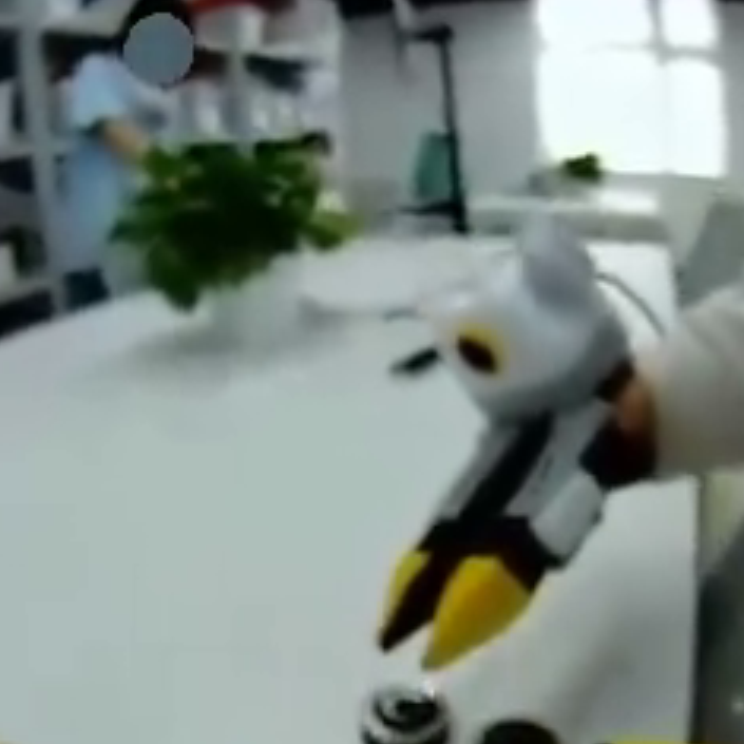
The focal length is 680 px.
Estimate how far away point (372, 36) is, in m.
4.524
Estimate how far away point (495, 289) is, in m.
0.282
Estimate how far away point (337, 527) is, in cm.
48.7
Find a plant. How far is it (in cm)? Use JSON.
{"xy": [213, 216], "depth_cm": 87.3}
